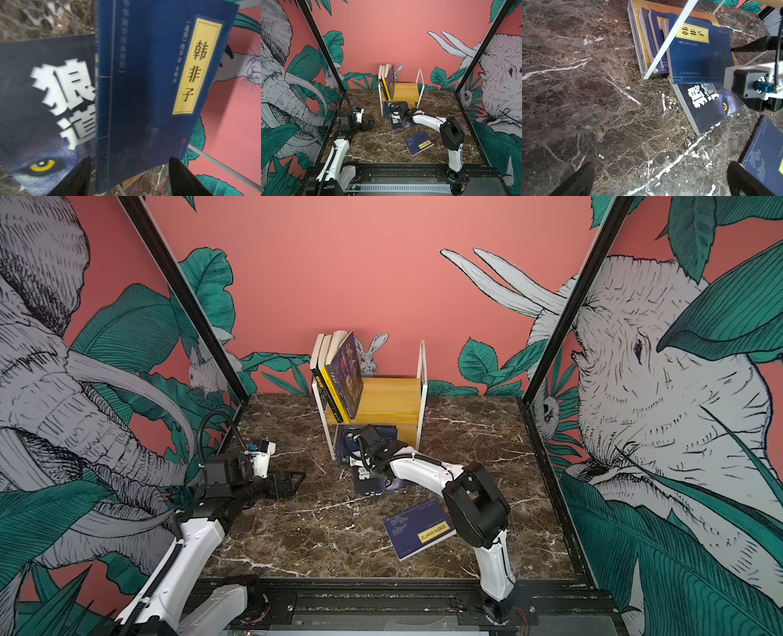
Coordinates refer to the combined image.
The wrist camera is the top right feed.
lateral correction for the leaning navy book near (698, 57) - right: 9 cm
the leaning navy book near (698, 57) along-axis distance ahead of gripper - 23 cm
